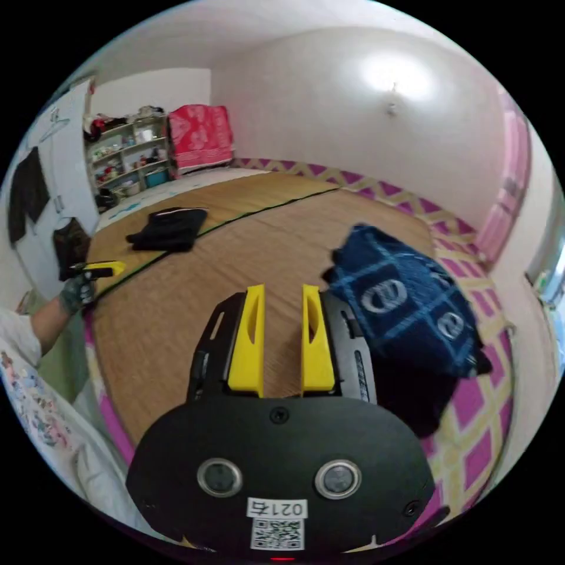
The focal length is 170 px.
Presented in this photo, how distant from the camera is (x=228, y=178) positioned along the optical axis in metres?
1.36

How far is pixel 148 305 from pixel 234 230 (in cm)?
38.0

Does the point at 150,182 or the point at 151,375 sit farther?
the point at 150,182

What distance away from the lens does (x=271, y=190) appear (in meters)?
0.99

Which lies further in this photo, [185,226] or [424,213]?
[424,213]

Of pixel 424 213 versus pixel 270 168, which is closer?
pixel 424 213

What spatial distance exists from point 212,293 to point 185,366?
6.78 inches

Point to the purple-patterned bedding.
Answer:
(470, 424)

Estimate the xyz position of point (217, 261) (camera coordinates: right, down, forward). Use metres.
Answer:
(-0.186, -0.072, 0.439)

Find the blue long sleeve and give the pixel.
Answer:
[405, 306]

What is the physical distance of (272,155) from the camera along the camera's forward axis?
65.22 inches

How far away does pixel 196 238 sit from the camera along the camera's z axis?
523mm

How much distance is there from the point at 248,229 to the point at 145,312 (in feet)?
1.41

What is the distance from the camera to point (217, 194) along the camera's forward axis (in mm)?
919

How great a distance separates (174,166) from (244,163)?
0.97 metres

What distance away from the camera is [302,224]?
637mm

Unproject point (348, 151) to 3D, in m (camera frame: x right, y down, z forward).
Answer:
(0.620, -1.307, 1.218)

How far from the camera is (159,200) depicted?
0.95 m

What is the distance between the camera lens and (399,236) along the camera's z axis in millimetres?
681
